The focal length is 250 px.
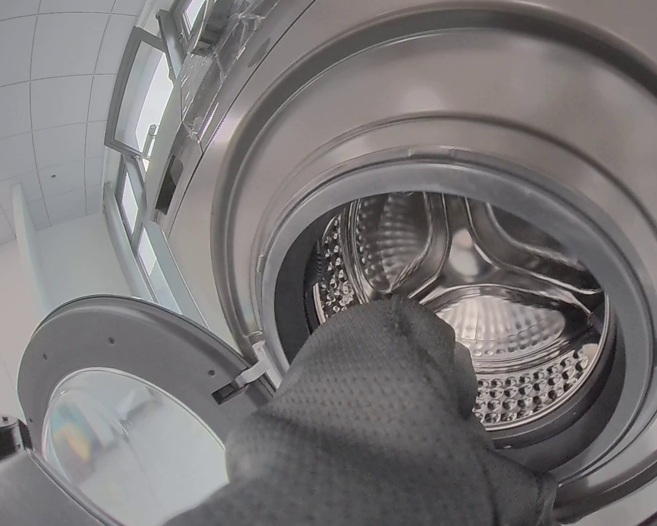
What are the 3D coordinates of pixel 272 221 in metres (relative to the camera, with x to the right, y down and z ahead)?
(-0.045, -0.032, 0.200)

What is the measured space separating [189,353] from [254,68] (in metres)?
0.279

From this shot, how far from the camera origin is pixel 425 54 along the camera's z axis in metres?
0.092

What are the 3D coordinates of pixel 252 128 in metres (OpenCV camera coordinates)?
(-0.059, -0.097, 0.172)

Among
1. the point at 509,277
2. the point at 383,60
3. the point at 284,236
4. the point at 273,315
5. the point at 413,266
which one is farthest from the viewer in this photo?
the point at 413,266

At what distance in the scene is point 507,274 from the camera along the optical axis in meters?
0.344

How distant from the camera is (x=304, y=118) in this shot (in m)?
0.148

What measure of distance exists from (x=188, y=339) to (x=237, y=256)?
116 mm

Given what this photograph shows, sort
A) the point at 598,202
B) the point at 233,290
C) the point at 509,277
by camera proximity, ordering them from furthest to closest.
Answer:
the point at 509,277, the point at 233,290, the point at 598,202

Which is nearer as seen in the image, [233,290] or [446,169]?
[446,169]

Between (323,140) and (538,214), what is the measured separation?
125 millimetres

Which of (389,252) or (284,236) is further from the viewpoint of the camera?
(389,252)

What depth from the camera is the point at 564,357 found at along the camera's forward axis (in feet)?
0.929

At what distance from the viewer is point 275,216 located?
0.642ft

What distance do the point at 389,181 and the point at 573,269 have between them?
1.266 feet

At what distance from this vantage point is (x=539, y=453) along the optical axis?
144 mm

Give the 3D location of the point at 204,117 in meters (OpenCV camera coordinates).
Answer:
(-0.111, -0.123, 0.193)

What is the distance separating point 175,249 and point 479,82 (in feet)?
1.272

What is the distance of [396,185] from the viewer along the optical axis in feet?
0.404

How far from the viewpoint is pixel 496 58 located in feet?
0.244

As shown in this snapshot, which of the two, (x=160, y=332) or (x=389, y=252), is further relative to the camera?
(x=389, y=252)

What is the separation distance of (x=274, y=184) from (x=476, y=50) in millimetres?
154

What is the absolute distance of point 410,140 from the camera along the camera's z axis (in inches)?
4.52
